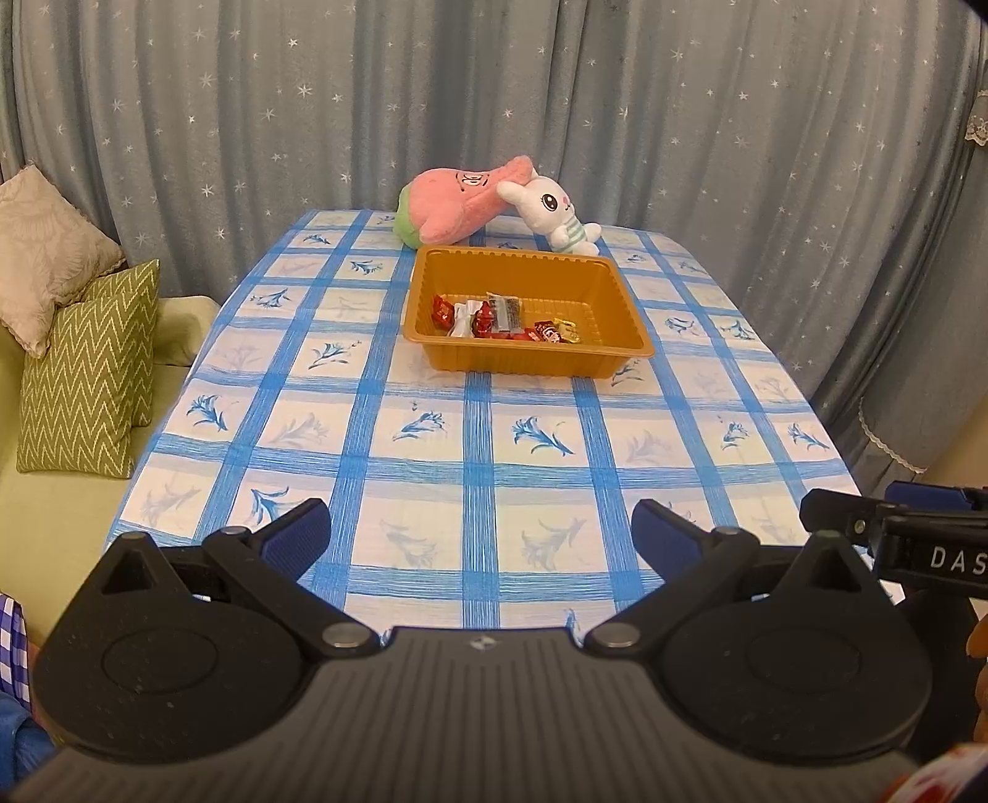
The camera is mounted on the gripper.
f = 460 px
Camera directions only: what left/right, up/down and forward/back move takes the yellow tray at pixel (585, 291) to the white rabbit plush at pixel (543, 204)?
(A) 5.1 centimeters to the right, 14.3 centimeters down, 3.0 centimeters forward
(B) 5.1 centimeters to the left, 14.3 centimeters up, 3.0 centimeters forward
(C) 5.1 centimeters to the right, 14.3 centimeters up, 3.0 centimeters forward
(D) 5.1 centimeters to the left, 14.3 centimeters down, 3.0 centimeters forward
B
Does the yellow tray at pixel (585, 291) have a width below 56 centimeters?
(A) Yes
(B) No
A
